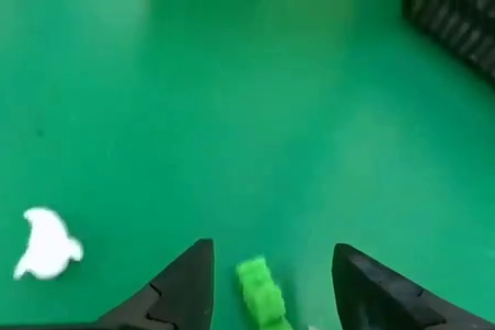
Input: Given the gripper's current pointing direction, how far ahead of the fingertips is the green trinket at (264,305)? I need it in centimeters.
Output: Something like 1.8 centimeters.
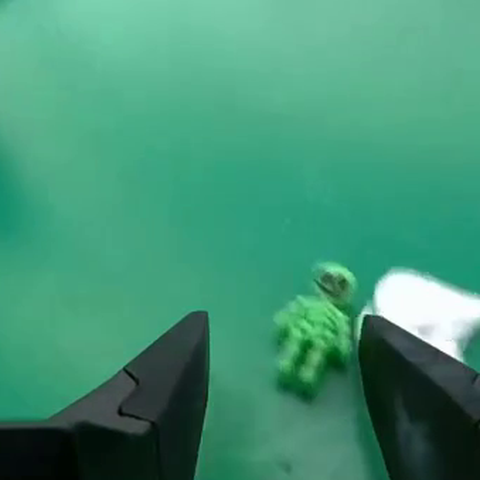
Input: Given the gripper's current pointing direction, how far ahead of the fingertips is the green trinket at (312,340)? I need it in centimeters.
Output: Something like 1.7 centimeters.
